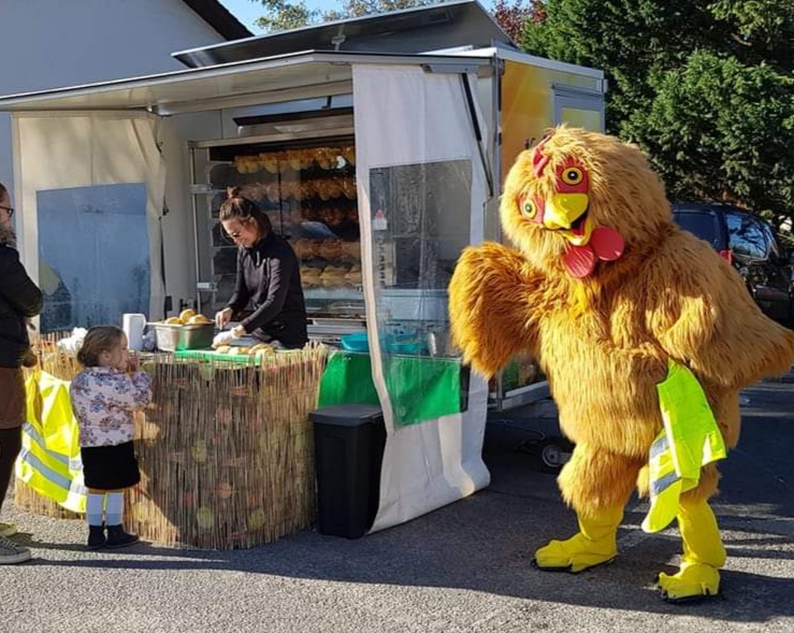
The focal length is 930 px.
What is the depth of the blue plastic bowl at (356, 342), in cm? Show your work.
Endpoints: (339, 342), (368, 342)
Real span ≈ 16.5 cm
Span in the image = 368 - 339 = 29 px
Distance = focal length · real span / span in the image = 930 · 16.5 / 29 = 529.1 cm
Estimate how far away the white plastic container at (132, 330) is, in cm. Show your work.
Endpoints: (135, 313), (133, 351)
Real span ≈ 23.9 cm
Span in the image = √((135 - 133)² + (351 - 313)²) = 38 px
Distance = focal length · real span / span in the image = 930 · 23.9 / 38 = 584.9 cm
